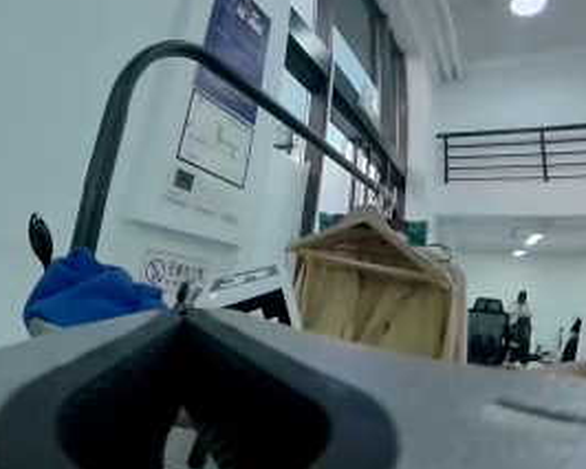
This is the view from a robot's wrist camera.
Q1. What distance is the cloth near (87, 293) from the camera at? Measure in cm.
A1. about 20.4 cm

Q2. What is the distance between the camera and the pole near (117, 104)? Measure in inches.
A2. about 10.3 in

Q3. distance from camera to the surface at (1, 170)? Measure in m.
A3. about 0.453 m

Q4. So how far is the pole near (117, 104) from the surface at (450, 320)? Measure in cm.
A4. about 86.2 cm

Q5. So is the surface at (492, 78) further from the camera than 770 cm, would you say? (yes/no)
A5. no

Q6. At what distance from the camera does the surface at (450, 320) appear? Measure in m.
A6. about 0.841 m

